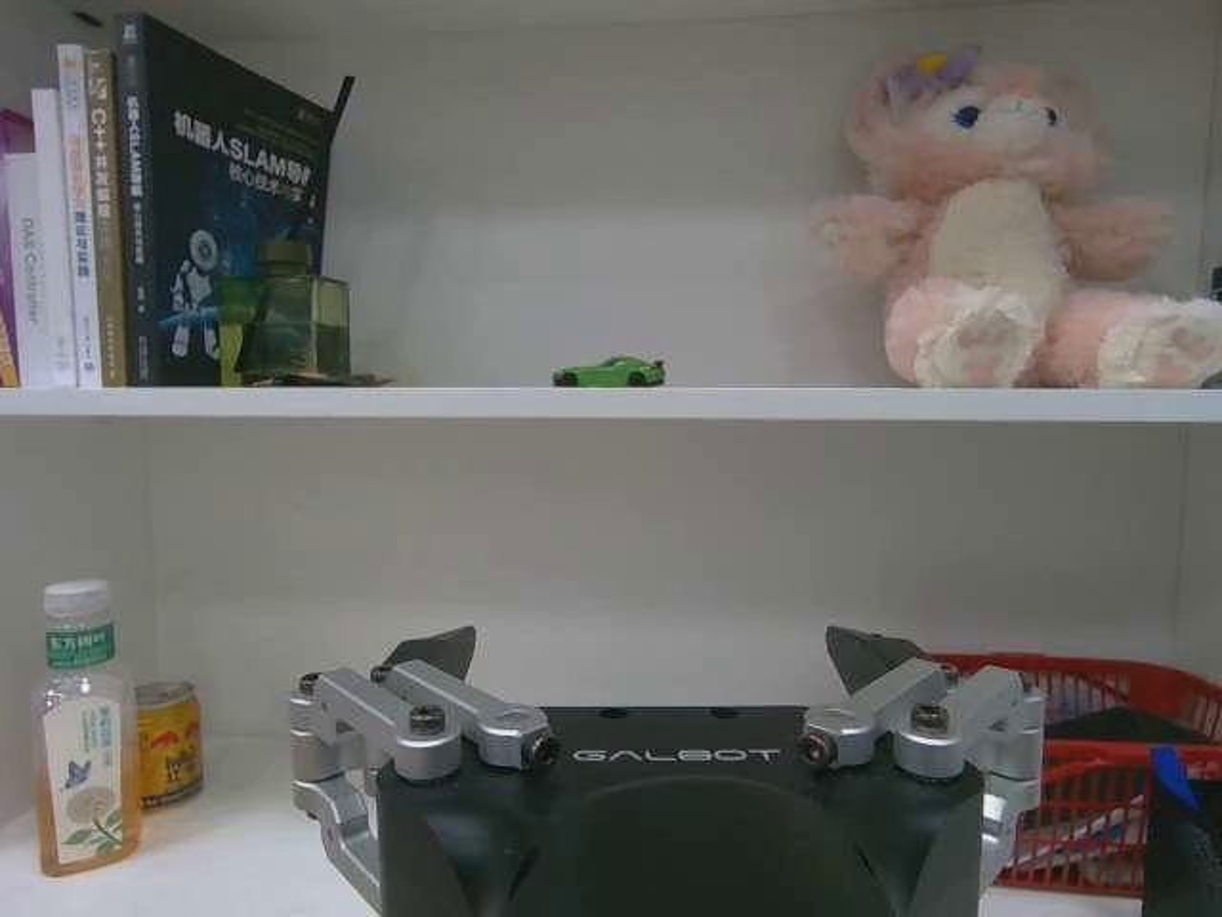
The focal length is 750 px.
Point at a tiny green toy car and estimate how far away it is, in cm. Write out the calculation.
Location: (611, 373)
Edge pixels: (556, 371), (665, 371)
Size in the image = 665 - 556 = 109 px
Real size ~ 7.9 cm
Depth = focal length * real size / size in the image = 750 * 7.9 / 109 = 54.4 cm
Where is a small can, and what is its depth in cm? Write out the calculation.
Location: (168, 740)
Edge pixels: (168, 683), (171, 801)
Size in the image = sqrt((171 - 168)**2 + (801 - 683)**2) = 118 px
Real size ~ 9.6 cm
Depth = focal length * real size / size in the image = 750 * 9.6 / 118 = 61.0 cm
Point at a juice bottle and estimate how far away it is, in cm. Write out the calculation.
Location: (81, 736)
Edge pixels: (78, 581), (92, 868)
Size in the image = sqrt((92 - 78)**2 + (868 - 581)**2) = 287 px
Real size ~ 20.8 cm
Depth = focal length * real size / size in the image = 750 * 20.8 / 287 = 54.4 cm
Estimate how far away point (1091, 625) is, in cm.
66.0
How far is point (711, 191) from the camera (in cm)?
66.1
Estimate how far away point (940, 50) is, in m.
0.628
